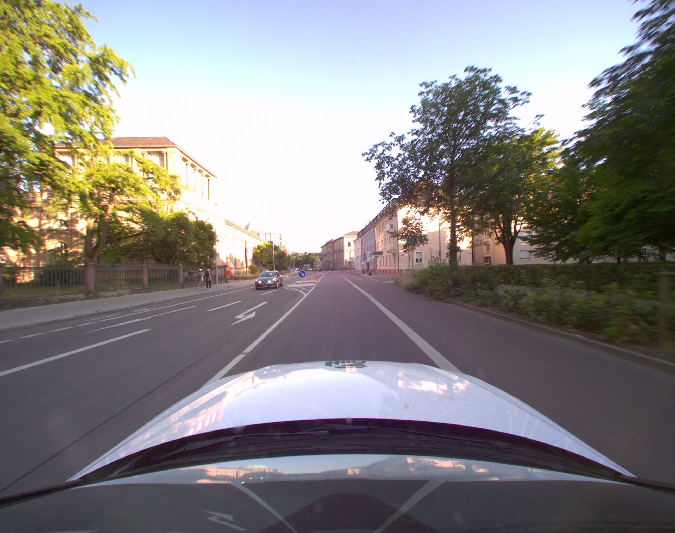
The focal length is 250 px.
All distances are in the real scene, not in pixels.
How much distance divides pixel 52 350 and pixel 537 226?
75.3 feet

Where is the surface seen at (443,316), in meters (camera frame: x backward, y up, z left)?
(-7.78, -1.57, -3.11)

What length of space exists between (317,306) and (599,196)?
1673cm

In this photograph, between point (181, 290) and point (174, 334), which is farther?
point (181, 290)

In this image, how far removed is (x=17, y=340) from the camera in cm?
659

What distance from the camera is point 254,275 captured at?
40.0 meters

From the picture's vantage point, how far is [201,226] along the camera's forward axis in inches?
964

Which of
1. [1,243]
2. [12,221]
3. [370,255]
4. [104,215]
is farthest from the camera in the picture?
[370,255]

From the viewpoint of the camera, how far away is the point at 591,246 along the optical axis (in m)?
11.6

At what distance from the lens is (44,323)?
28.8 ft

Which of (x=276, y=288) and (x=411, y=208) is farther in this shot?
(x=276, y=288)

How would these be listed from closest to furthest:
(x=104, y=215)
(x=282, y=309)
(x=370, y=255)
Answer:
(x=282, y=309), (x=104, y=215), (x=370, y=255)

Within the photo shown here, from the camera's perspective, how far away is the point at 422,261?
41100 mm

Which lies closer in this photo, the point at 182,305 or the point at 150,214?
the point at 182,305

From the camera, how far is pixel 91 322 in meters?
8.84

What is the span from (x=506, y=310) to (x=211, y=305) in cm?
1199

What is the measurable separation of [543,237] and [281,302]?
17286mm

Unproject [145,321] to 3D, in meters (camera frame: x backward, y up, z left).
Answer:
(-8.53, -1.89, 6.66)

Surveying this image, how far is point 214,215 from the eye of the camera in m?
37.0

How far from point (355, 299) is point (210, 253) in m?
18.4

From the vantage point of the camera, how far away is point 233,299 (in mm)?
13986

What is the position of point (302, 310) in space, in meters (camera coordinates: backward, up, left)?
(-8.94, -1.61, 1.40)

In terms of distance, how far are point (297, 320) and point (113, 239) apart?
21.2 m
